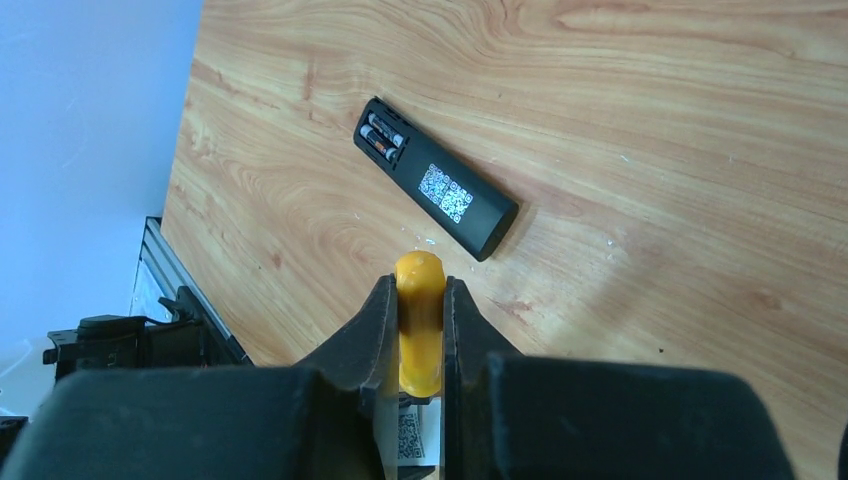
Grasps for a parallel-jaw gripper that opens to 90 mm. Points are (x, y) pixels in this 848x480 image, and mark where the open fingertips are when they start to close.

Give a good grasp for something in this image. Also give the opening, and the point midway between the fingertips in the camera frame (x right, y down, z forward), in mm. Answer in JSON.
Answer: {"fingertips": [[406, 206], [448, 127]], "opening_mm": 60, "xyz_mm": [5, -46, 284]}

